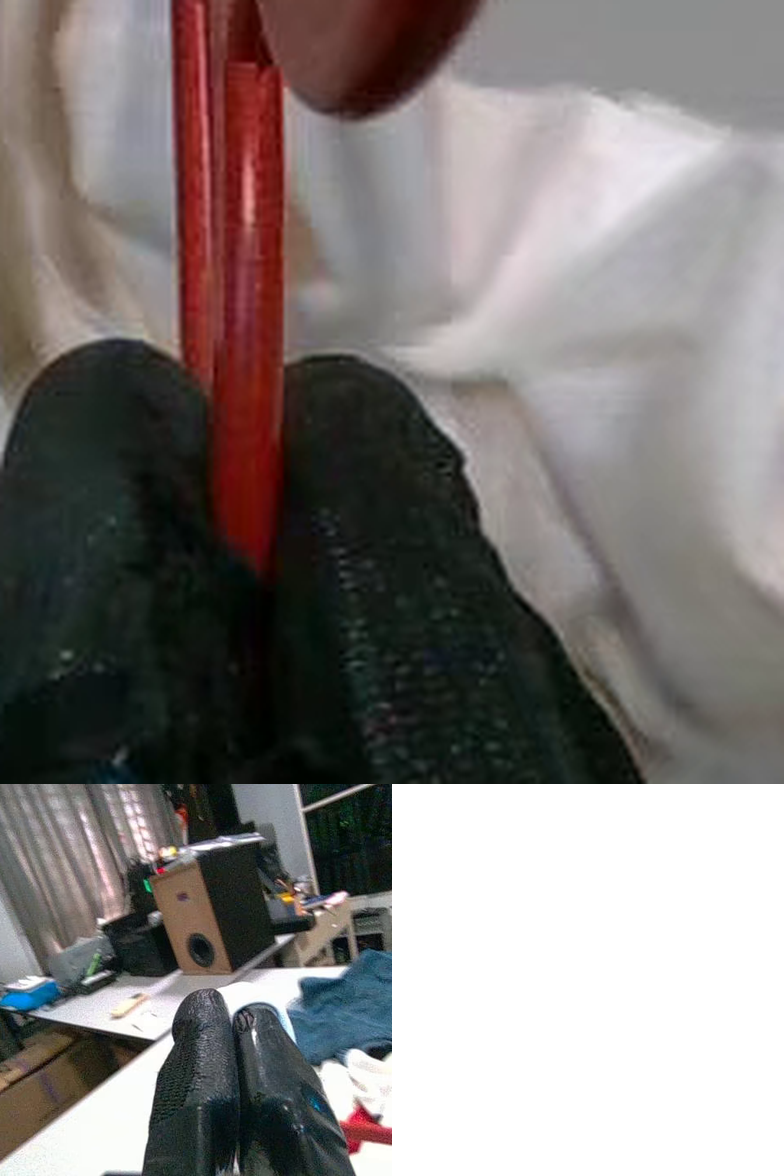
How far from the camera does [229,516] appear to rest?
0.077 meters

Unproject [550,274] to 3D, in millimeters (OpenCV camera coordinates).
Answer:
(21, -16, 205)

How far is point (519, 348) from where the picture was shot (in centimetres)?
20.2

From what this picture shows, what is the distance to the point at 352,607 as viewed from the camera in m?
0.069

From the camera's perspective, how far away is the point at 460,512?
79 millimetres

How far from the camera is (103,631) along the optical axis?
6.4 centimetres

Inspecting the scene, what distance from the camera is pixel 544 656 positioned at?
0.231 ft

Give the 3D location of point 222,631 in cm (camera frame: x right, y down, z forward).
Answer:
(-0.8, 1.2, 6.8)

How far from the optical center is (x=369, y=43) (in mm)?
60

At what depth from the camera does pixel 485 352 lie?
201 millimetres

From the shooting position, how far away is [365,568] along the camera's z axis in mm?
71
